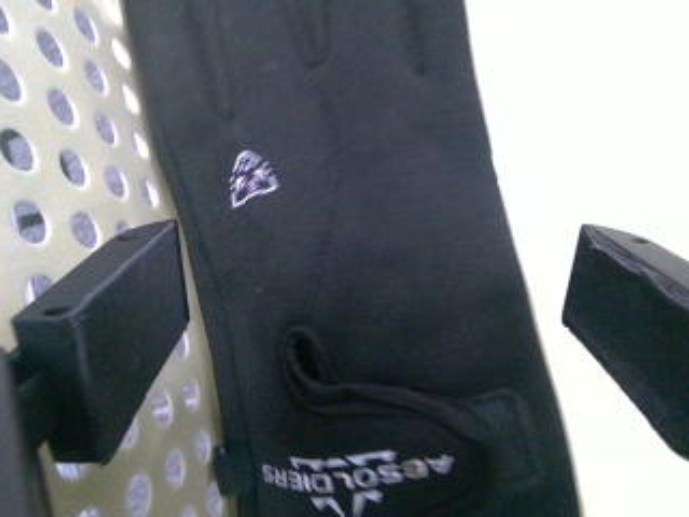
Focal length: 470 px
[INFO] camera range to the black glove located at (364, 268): 0.119 metres
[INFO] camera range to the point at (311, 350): 0.121 metres
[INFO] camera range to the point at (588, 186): 0.139 metres
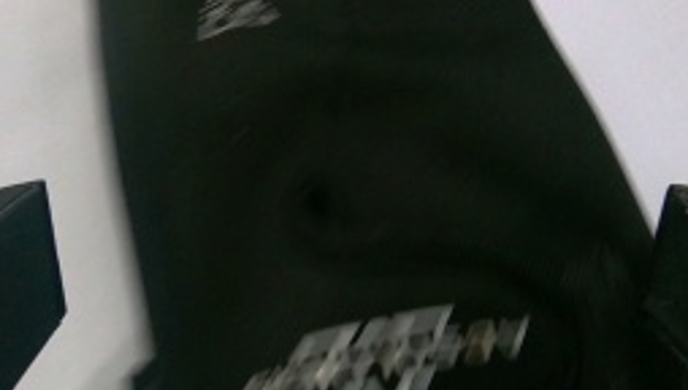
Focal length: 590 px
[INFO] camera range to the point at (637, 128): 0.166 metres
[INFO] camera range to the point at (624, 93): 0.170 metres
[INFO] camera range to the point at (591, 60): 0.173 metres
